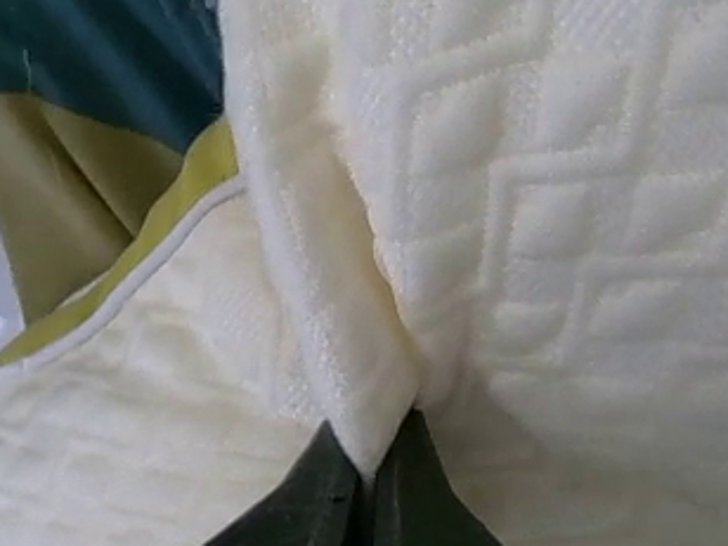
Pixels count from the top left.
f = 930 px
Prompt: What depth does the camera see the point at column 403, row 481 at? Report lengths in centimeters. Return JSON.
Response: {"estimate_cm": 10.6}

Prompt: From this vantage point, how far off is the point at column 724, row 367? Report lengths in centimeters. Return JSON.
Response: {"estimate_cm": 12.1}

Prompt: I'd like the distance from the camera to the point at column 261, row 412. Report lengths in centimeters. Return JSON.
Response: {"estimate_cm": 15.9}

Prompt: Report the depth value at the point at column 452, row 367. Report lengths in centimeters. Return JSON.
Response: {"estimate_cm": 13.2}

